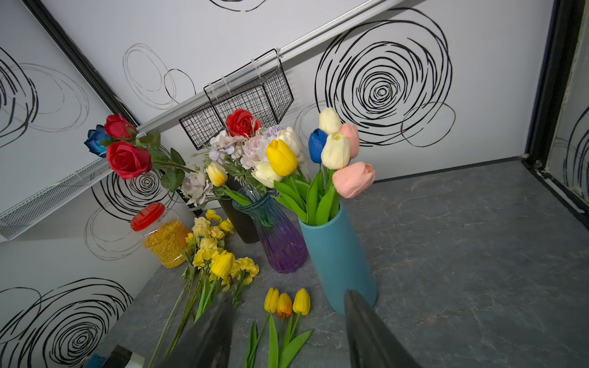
Question: If objects in the photo were listed from top to bottom, which of the vase at pixel <336, 251> or the bloom at pixel <336, 150> would come later?
Answer: the vase

Question: If this were one lens of a stereo pair, which would show the smaller disparity between left and right images: the bloom at pixel <336, 150> or the leaf at pixel <289, 351>?
Answer: the leaf

Question: Would the camera flash's light be stronger by the time it reached the leaf at pixel <289, 351> than at the bloom at pixel <336, 150>?
Answer: no

